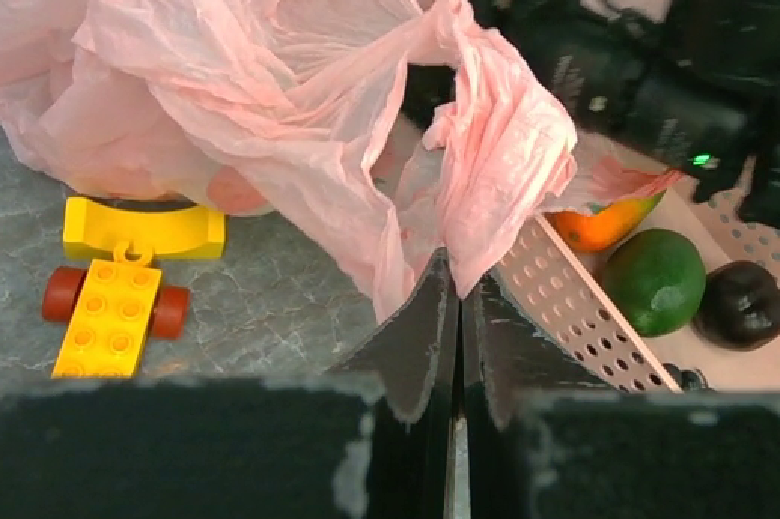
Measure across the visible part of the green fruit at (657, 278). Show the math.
Physical size ≈ 6.2 cm
Edge pixels: (628, 241), (689, 319)
Size in the image = √((689 − 628)² + (319 − 241)²) = 99 px
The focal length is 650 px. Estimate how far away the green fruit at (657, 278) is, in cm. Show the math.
Depth = focal length × physical size ÷ size in the image = 650 × 6.2 ÷ 99 = 40.7 cm
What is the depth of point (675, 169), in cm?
30.8
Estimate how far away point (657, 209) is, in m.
0.517
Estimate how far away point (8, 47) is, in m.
0.270
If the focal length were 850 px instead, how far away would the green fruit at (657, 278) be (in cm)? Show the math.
Depth = focal length × physical size ÷ size in the image = 850 × 6.2 ÷ 99 = 53.2 cm
